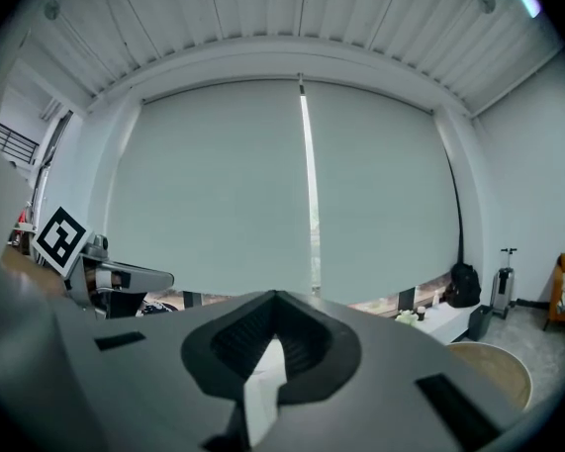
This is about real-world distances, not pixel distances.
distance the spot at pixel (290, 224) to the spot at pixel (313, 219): 15cm.
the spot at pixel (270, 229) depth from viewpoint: 90cm.
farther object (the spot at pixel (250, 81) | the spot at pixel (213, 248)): The spot at pixel (250, 81).
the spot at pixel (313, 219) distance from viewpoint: 93cm.
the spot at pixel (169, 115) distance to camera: 95cm.
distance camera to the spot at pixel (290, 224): 91cm.
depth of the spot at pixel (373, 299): 90cm.
